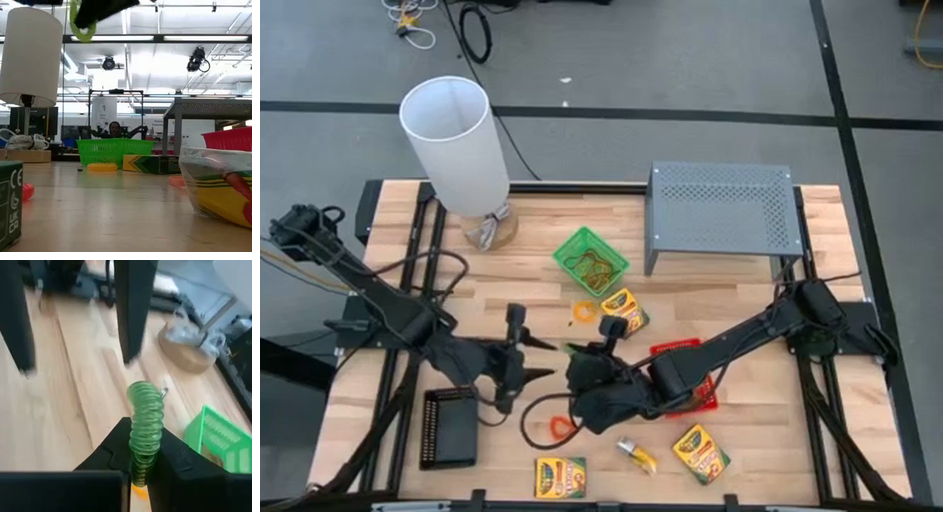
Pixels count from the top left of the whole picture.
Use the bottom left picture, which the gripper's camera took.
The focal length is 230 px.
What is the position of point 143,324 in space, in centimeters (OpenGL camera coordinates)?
(0.7, 2.4, -9.1)

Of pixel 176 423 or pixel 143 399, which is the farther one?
pixel 176 423

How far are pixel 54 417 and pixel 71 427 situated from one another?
0.082 feet

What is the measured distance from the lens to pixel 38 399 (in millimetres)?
299

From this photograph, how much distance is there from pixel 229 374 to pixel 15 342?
0.556 meters

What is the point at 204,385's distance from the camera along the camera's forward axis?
50.6 centimetres

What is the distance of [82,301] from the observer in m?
0.459

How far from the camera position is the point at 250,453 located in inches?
14.56

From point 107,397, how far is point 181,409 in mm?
152

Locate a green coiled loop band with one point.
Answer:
(143, 417)

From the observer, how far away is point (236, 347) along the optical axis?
2.445m

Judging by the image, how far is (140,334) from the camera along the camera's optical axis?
3.58 inches

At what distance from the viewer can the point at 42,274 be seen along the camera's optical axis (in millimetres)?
404

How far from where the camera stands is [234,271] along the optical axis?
37.1 cm

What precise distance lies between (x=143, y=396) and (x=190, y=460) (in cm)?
2.5

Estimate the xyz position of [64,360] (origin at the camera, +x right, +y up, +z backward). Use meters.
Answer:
(-0.097, 0.040, -0.356)

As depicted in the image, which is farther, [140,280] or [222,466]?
[222,466]

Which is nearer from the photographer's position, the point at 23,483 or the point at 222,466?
the point at 23,483
